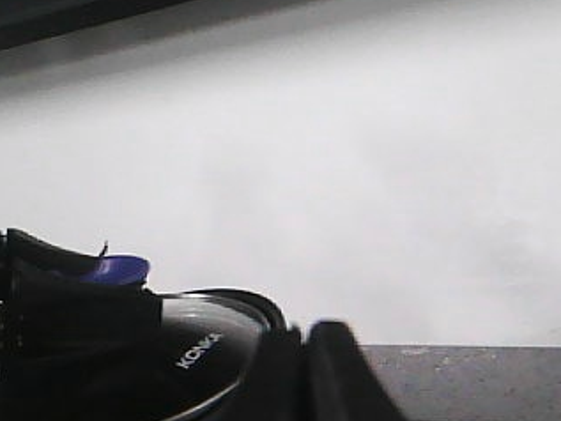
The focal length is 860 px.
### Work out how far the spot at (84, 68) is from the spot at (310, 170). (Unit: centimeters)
around 22.8 centimetres

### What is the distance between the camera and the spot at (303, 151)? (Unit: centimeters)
around 67.1 centimetres

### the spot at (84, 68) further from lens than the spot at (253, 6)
yes

